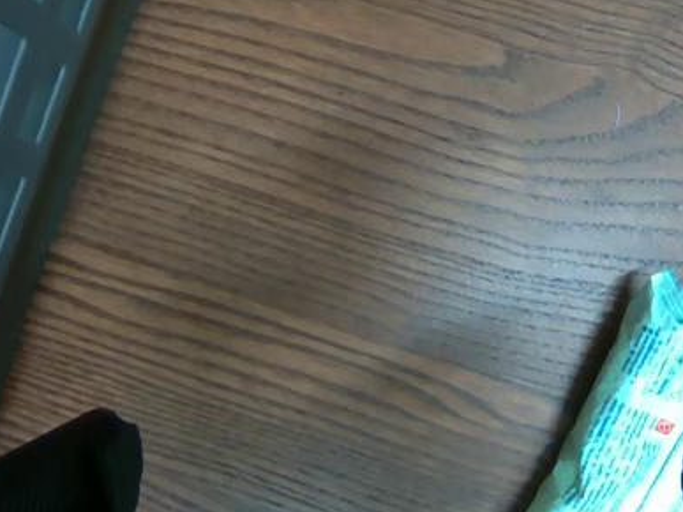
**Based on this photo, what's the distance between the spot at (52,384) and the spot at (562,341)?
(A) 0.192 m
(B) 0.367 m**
A

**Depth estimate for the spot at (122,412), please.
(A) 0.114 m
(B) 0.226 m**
B

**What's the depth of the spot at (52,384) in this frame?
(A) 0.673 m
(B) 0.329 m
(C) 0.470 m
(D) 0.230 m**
D

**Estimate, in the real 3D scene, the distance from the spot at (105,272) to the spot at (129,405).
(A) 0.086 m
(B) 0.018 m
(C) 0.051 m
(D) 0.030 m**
C

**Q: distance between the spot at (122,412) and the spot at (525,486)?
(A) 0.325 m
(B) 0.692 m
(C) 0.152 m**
C

